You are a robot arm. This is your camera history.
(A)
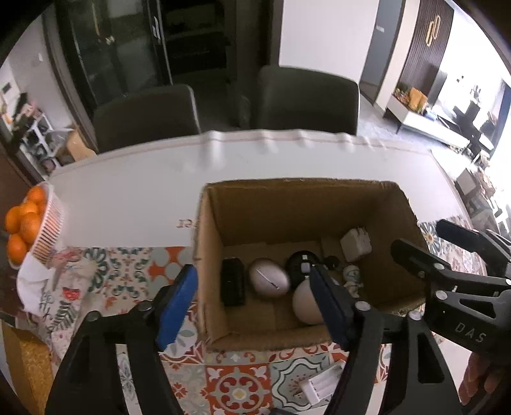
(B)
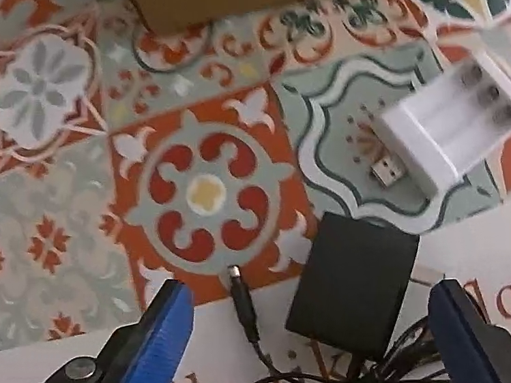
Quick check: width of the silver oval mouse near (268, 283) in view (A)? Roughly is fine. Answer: About 0.05 m.
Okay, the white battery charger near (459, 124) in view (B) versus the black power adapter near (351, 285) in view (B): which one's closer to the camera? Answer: The black power adapter, by the look of it.
